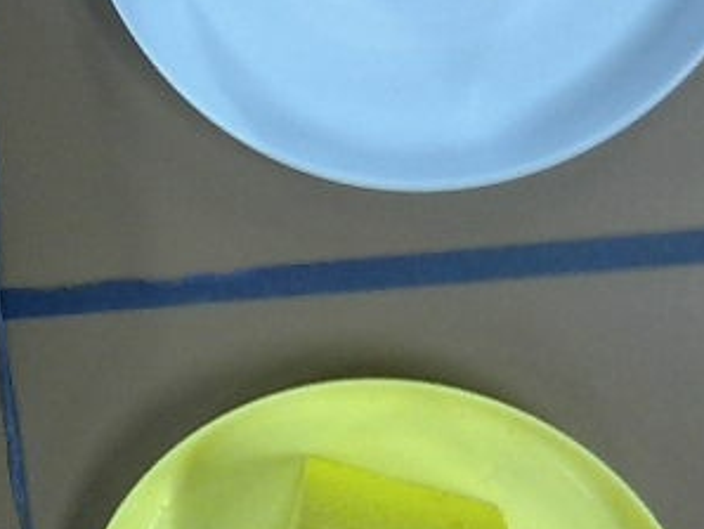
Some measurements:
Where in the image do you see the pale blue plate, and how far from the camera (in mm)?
<190, 29>, 302 millimeters

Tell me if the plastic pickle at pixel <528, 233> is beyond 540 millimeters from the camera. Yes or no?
Can't see any plastic pickle.

